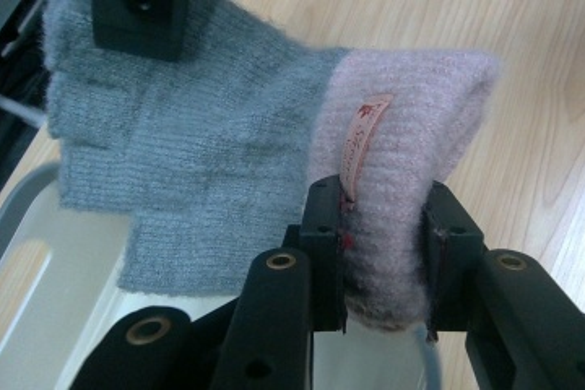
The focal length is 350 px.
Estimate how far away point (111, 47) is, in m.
0.095
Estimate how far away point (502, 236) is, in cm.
21.1
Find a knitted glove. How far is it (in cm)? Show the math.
Pixel: (202, 153)
Edge pixels: (234, 291), (273, 28)
Span in pixels = sqrt((273 - 234)^2 + (291 - 28)^2) = 266 px
Physical span ≈ 9.0 cm
Depth = focal length * physical span / span in pixels = 350 * 9.0 / 266 = 11.8 cm
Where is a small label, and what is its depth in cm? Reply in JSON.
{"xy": [361, 138], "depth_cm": 9.9}
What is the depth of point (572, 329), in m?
0.052
